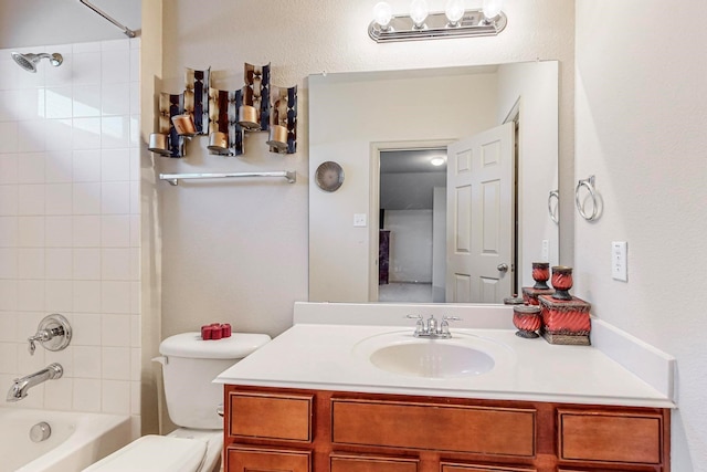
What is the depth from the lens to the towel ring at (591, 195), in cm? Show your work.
Edges: (583, 178), (590, 222)
Physical size across the view ~ 15.5 cm
Size in the image = sqrt((590 - 583)**2 + (222 - 178)**2) = 45 px
Focal length ~ 380 px
Distance from the camera = focal length * physical size / size in the image = 380 * 15.5 / 45 = 130.9 cm
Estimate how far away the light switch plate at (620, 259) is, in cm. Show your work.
Edges: (619, 241), (619, 281)
Physical size across the view ~ 11.8 cm
Size in the image = 281 - 241 = 40 px
Distance from the camera = focal length * physical size / size in the image = 380 * 11.8 / 40 = 112.1 cm
